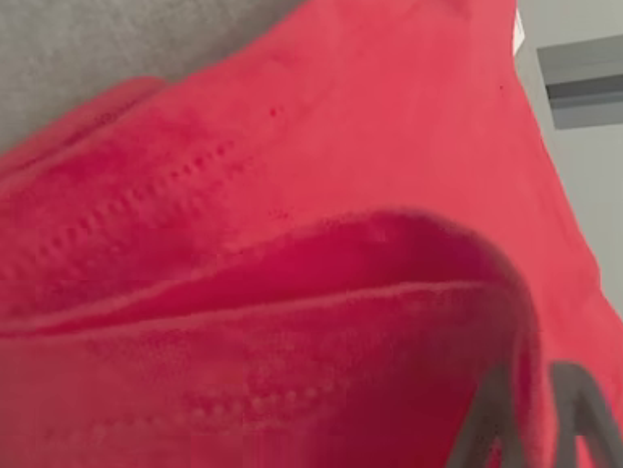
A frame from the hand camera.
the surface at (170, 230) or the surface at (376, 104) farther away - The surface at (376, 104).
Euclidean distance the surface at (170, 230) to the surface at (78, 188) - 0.5 in.
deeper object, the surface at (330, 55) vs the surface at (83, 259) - The surface at (330, 55).
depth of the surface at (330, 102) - 6.7 in.
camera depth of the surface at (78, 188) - 5.1 in.
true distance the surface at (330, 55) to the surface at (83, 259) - 2.7 in.
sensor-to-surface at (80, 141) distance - 5.3 in.
